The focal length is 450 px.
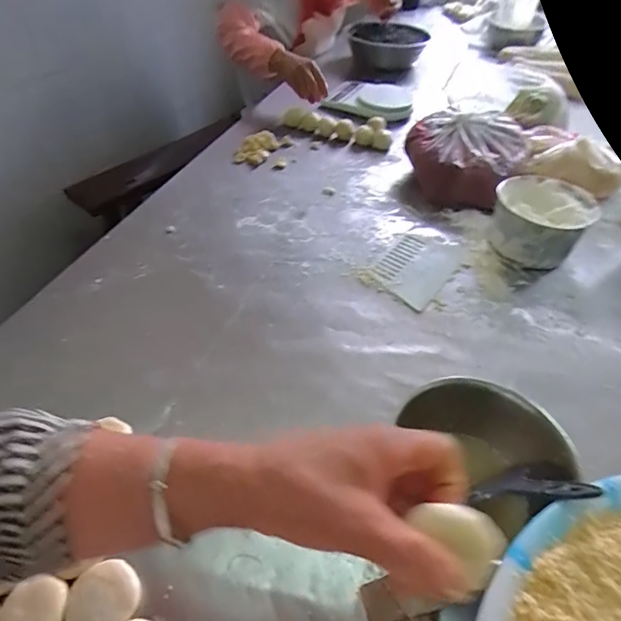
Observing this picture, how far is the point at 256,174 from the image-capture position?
0.899m

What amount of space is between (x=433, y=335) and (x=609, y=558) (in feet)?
1.125

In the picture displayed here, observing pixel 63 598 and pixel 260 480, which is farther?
pixel 63 598

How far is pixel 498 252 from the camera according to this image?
0.738 metres

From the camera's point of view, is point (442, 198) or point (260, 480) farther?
point (442, 198)

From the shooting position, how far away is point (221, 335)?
613mm

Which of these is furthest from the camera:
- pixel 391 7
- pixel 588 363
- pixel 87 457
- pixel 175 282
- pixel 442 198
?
pixel 391 7

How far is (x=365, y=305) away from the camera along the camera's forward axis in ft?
2.199

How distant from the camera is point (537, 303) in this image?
675 millimetres

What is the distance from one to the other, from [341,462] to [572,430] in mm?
414

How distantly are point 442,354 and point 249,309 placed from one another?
0.279 meters

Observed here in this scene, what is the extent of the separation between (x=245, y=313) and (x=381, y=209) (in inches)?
13.57

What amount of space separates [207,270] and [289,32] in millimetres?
828

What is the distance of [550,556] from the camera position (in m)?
0.321

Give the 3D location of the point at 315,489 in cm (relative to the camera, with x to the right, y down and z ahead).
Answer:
(0.3, 9.5, 23.9)

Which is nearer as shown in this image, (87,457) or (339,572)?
(87,457)

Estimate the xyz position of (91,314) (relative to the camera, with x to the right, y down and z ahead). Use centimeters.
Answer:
(-30.0, 0.6, 61.5)

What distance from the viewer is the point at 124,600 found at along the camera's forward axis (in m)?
0.392

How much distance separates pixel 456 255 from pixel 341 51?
38.54 inches

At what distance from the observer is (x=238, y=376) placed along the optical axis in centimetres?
57.9

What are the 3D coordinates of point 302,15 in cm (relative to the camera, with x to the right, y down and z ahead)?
(-2.0, -75.4, 114.6)

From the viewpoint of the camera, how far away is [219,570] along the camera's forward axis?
0.426 m

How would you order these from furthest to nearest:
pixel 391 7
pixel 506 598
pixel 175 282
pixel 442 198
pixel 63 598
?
pixel 391 7
pixel 442 198
pixel 175 282
pixel 63 598
pixel 506 598
